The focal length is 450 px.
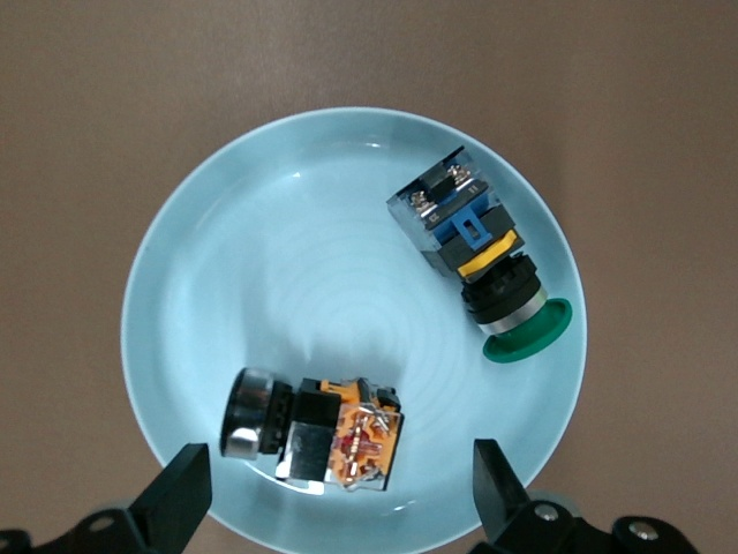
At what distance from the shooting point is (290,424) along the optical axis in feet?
0.539

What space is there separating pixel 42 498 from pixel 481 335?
0.686ft

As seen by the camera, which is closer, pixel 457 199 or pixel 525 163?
pixel 457 199

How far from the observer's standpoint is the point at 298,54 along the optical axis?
18.3cm

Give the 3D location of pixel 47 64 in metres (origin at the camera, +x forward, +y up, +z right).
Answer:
(0.179, 0.088, -0.131)

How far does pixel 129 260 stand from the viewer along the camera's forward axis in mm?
189

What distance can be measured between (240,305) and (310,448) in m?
0.067

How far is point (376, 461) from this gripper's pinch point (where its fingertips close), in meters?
0.015

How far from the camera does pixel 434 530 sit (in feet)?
0.636

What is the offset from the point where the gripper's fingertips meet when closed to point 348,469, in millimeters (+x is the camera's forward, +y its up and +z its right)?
(5, -9, 1)

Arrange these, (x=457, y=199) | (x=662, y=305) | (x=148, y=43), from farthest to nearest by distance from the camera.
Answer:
(x=662, y=305) > (x=148, y=43) > (x=457, y=199)

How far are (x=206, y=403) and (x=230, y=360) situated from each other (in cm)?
2.2

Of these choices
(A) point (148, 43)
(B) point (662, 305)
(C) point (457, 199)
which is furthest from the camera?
(B) point (662, 305)

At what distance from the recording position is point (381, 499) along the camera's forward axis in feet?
0.662

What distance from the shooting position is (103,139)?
0.601 ft

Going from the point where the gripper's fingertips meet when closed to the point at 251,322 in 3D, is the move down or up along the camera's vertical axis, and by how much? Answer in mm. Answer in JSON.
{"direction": "up", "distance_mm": 45}

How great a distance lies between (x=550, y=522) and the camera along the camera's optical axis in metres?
0.100

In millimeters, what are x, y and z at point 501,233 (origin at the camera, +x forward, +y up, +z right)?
(157, 17, 45)

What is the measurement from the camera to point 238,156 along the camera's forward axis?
0.170 m

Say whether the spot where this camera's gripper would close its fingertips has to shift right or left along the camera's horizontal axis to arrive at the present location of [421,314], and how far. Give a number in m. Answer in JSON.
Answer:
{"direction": "right", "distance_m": 0.032}

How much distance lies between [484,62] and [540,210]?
0.068 m

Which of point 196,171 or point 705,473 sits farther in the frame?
point 705,473

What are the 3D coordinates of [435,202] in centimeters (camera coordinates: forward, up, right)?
(15.6, 2.8, 2.2)

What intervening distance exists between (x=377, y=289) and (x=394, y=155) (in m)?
0.056

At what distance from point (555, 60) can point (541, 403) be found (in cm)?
14.7

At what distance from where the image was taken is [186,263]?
18.4 cm
